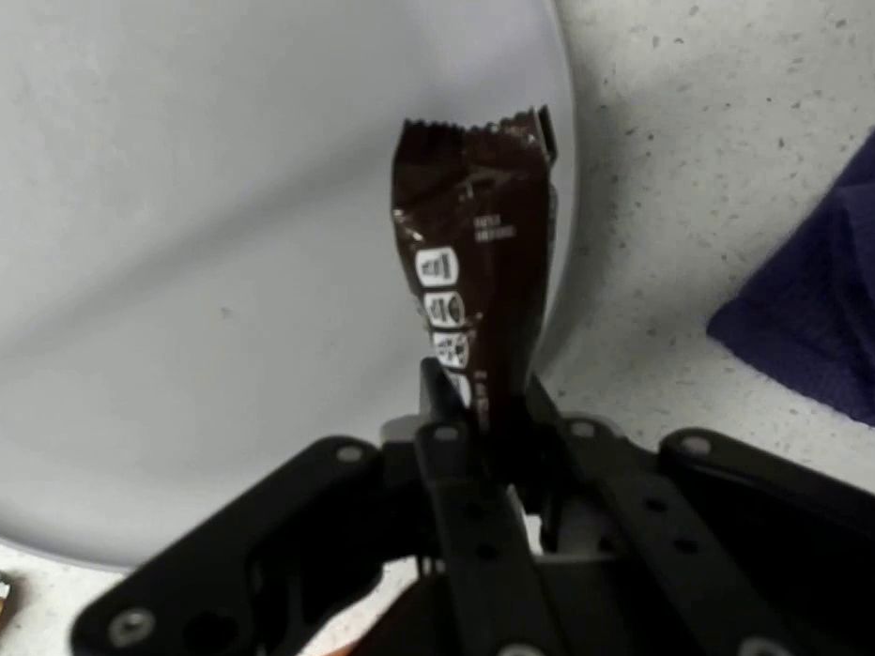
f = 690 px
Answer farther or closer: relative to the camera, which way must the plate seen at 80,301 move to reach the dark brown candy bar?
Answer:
Closer.
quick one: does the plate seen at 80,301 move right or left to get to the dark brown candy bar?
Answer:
Right.
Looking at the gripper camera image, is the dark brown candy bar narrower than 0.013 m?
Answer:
No.
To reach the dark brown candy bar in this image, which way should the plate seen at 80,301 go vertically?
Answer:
Up.
